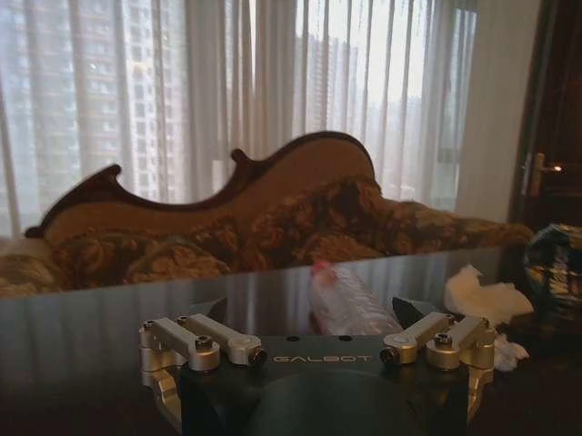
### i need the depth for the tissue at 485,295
0.4 metres.

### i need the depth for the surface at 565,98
1.9 metres.

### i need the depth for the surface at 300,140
1.8 metres.

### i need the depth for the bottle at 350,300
0.3 metres.

